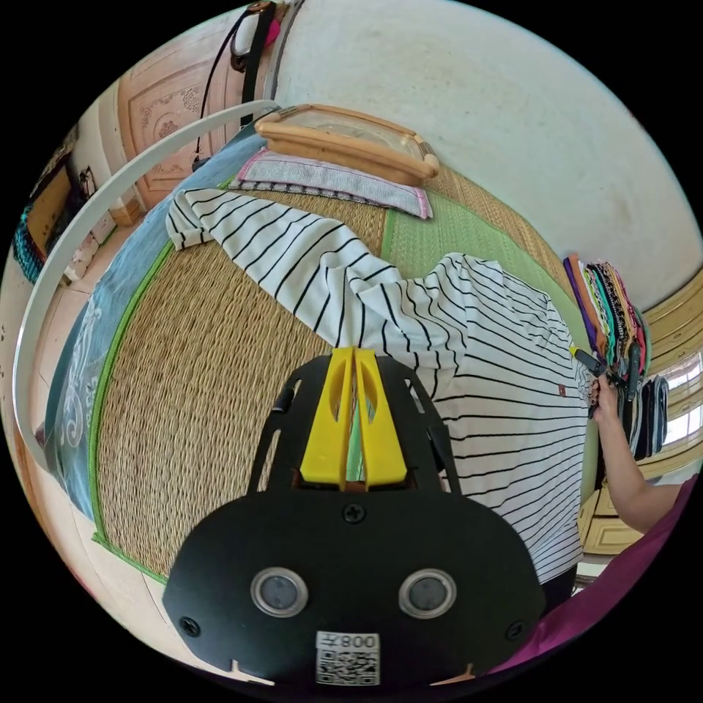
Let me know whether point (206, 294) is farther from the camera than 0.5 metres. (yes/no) No.
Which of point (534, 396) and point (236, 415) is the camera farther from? Point (534, 396).
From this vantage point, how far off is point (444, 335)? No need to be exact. 0.33 metres.
